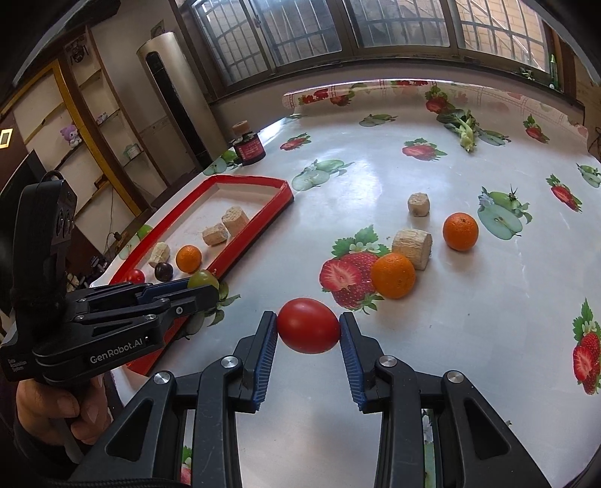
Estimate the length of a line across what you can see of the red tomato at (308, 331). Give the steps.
Physical size: about 2.9 cm
Edge pixels: (308, 298), (308, 353)
Size in pixels = 353 - 298 = 55 px
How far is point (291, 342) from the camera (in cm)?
11.4
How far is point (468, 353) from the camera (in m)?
0.129
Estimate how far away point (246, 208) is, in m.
0.328
